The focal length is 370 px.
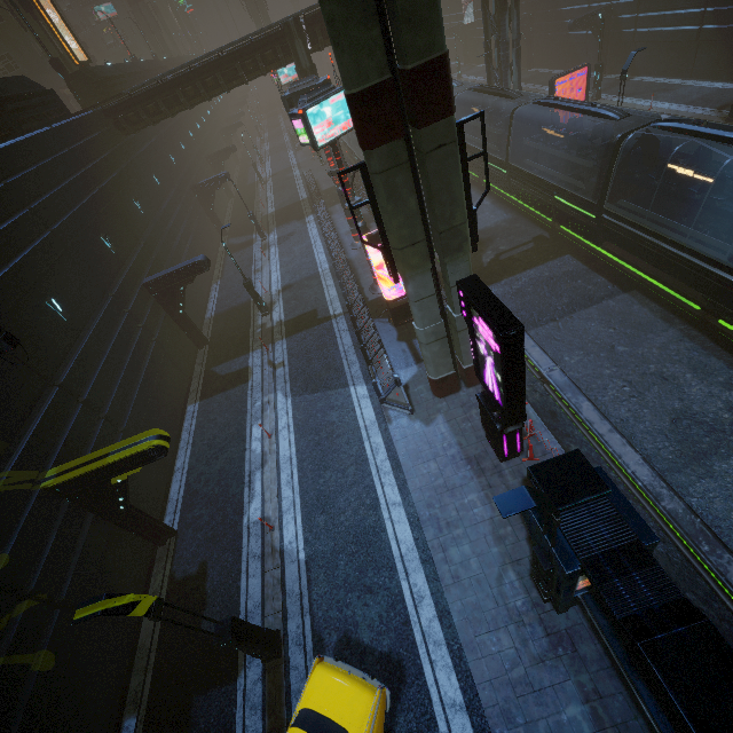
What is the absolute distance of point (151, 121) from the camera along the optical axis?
925 inches

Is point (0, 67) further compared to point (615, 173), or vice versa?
point (0, 67)

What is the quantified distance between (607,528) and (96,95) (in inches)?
1452

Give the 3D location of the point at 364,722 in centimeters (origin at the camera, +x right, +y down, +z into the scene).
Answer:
(-3, 717, 739)

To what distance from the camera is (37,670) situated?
8742mm

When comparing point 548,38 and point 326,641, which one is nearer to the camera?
point 326,641

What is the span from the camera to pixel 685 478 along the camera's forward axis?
10.9 meters

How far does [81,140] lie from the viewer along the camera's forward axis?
19.2 m

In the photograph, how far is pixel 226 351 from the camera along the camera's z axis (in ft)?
70.8

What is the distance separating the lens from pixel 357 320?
1916cm

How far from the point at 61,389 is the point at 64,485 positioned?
3.47 metres

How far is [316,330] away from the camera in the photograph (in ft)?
66.1

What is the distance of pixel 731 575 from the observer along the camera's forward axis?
8664 mm

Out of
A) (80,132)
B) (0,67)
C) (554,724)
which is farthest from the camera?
(0,67)

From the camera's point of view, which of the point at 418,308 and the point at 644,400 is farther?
the point at 644,400

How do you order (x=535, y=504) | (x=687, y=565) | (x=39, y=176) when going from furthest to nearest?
1. (x=39, y=176)
2. (x=687, y=565)
3. (x=535, y=504)

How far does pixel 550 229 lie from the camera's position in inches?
856

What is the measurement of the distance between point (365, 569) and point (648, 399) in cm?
1130

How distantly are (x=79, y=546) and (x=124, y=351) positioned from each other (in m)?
8.17

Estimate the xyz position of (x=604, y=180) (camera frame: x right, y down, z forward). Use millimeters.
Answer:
(10061, -7879, 15516)

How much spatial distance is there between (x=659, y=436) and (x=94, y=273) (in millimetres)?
23088

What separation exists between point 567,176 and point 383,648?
68.0ft

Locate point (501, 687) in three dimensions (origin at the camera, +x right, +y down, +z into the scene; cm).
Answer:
(305, 728, 830)
